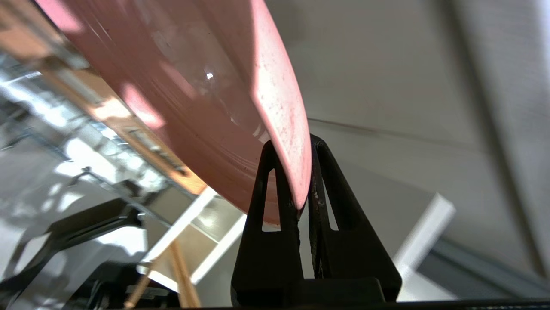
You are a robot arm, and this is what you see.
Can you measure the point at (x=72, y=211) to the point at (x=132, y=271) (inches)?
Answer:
11.7 inches
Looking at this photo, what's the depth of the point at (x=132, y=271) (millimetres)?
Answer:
672 millimetres
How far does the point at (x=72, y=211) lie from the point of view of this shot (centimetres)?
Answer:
80.1 centimetres
